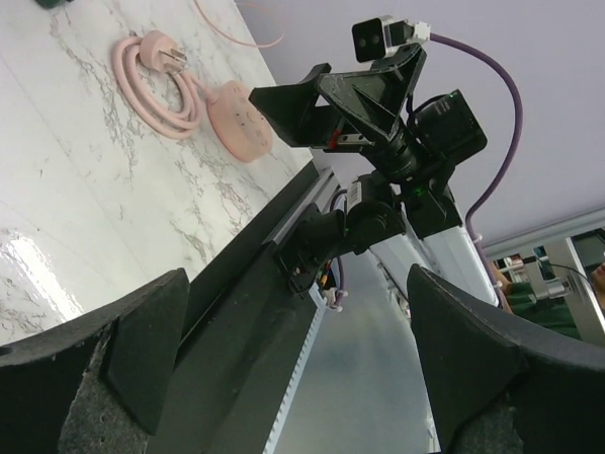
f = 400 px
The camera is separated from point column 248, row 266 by 432 mm.
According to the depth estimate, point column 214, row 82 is 516 mm from the camera.
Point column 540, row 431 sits 67 mm from the camera.
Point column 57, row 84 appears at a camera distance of 290 mm.
